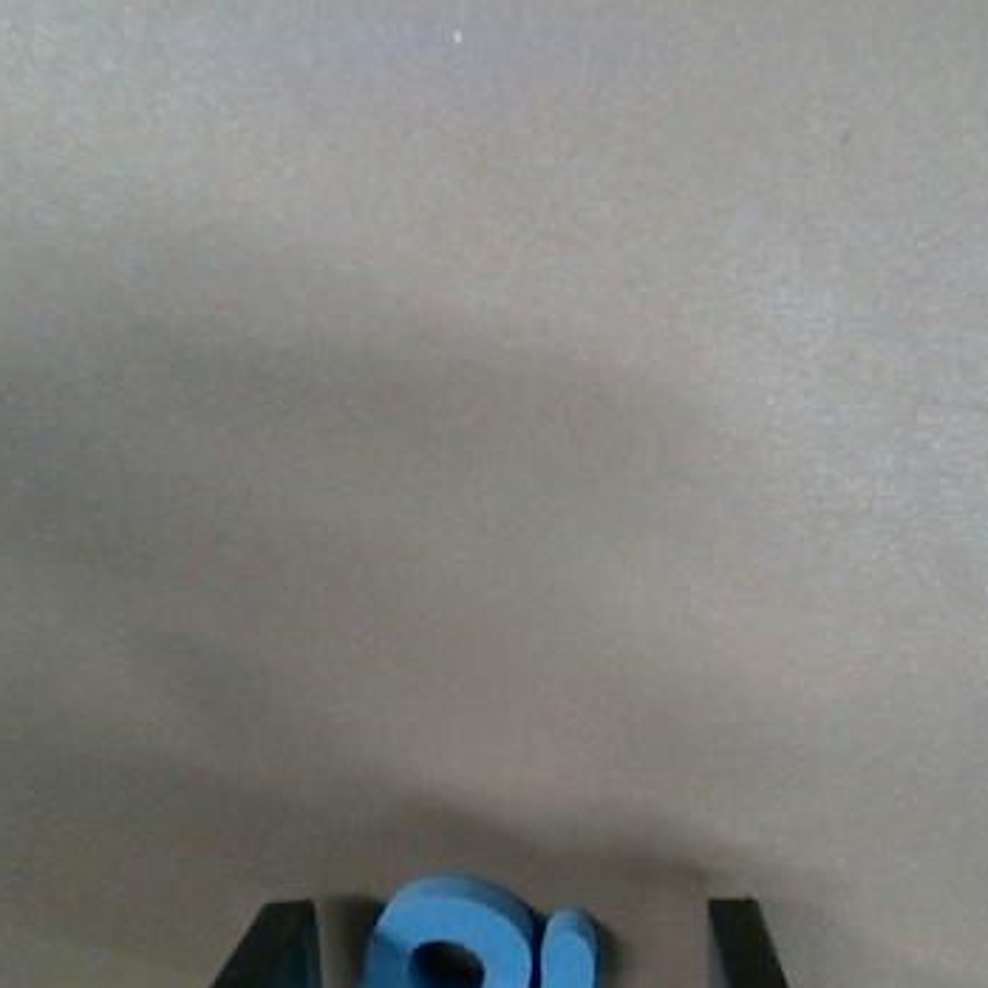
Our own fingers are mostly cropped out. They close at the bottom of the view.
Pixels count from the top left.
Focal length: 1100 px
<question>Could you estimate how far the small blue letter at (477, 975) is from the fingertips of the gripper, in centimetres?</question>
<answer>Approximately 0.7 cm.</answer>
